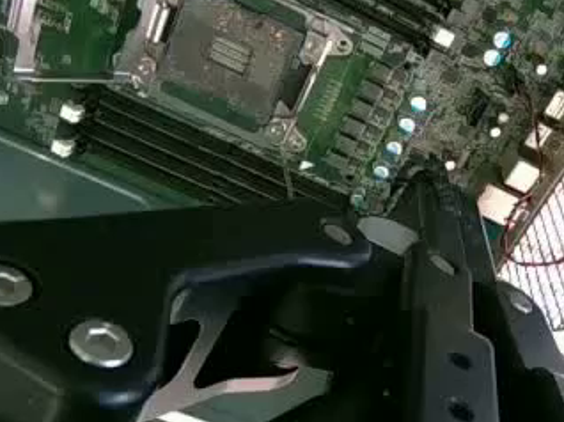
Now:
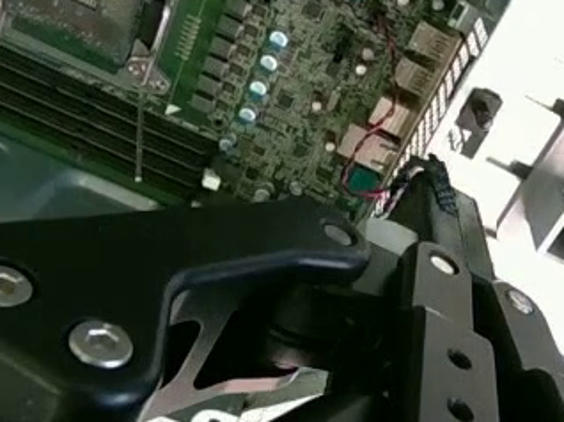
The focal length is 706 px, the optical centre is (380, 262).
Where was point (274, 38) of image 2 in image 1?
[415, 102]
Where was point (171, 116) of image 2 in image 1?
[304, 171]
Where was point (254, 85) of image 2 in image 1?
[391, 145]
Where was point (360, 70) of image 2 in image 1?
[495, 132]
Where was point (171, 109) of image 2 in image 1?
[304, 164]
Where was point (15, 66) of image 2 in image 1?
[159, 125]
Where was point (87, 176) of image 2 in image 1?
hidden
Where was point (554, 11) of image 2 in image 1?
out of view
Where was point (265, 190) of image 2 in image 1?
hidden
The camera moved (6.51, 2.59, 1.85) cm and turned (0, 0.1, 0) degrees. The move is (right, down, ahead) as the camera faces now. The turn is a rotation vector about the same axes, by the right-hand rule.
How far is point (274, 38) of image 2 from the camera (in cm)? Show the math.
Same point in image 1: (415, 102)
Lens distortion: small
With the camera's turn undone = (415, 102) rotated by (0, -0.1, 0) degrees = (414, 102)
Parallax in x = 414 − 274 = 140 px
Pixels from centre = 414 − 380 = 34 px
Depth = (focal length × move right − pixels from centre × move ahead) ÷ parallax = (706 × 6.51 − 34 × 1.85) ÷ 140 = (4596.06 − 62.9) ÷ 140 = 4533.16 ÷ 140 = 32.4 cm
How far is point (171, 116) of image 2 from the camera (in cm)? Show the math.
Same point in image 1: (304, 171)
Lens distortion: small
With the camera's turn undone = (304, 171) rotated by (0, -0.1, 0) degrees = (303, 171)
Parallax in x = 303 − 171 = 132 px
Pixels from centre = 303 − 380 = -77 px
Depth = (focal length × move right − pixels from centre × move ahead) ÷ parallax = (706 × 6.51 − (-77) × 1.85) ÷ 132 = (4596.06 − (-142.45)) ÷ 132 = 4738.51 ÷ 132 = 35.9 cm
